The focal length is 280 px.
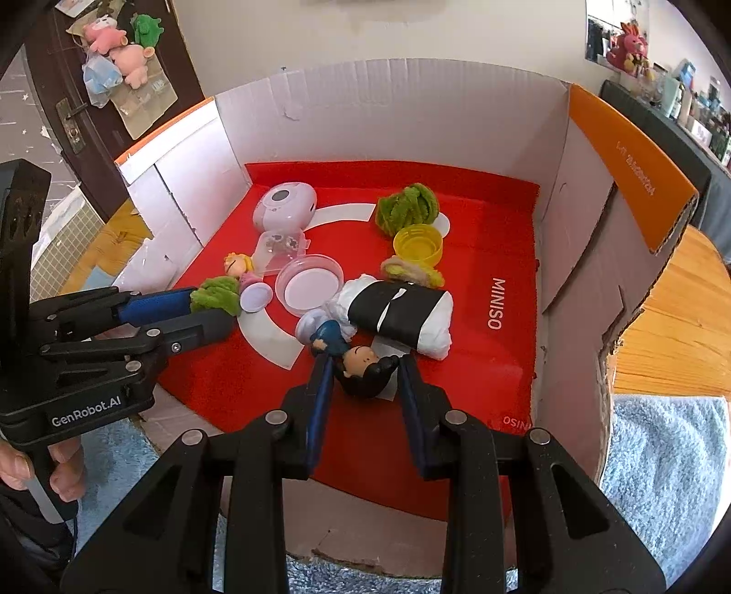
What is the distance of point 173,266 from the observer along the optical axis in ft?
0.647

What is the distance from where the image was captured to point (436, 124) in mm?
160

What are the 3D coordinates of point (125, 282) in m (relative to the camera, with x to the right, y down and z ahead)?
(-0.176, -0.007, 0.155)

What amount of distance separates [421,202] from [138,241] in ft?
1.127

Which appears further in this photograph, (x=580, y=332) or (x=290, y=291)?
(x=290, y=291)

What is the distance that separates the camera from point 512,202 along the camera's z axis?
17.7 centimetres

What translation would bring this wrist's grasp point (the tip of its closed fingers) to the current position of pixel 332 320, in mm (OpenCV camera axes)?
(-16, -23, 7)

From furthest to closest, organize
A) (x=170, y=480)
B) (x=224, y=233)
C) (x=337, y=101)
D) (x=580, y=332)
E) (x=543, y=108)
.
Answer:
(x=224, y=233)
(x=337, y=101)
(x=543, y=108)
(x=580, y=332)
(x=170, y=480)

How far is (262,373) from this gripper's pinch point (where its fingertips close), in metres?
0.057

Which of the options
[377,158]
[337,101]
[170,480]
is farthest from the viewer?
[377,158]

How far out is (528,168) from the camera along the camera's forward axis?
0.501ft

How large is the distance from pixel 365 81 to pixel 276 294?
15.4cm

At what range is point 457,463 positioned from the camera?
61 millimetres

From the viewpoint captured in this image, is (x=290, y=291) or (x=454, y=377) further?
(x=290, y=291)

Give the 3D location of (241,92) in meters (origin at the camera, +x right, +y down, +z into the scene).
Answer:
(-0.101, -0.166, 0.174)

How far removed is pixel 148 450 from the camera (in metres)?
0.120

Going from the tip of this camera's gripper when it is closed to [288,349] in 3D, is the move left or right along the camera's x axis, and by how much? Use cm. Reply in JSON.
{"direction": "left", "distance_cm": 4.2}

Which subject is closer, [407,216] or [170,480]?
[170,480]

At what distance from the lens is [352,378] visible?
11.1cm

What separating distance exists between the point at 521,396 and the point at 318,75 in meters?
0.233

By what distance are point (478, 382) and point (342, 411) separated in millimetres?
65

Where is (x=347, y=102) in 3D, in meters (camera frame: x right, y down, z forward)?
(-0.011, -0.135, 0.168)

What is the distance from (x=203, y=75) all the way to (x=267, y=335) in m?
1.603

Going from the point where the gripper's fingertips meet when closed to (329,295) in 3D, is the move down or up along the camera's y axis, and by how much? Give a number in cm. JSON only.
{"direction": "up", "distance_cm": 3.4}

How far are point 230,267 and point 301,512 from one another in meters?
0.147

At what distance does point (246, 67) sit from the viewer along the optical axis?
92.2 cm

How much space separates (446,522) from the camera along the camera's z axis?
0.260ft
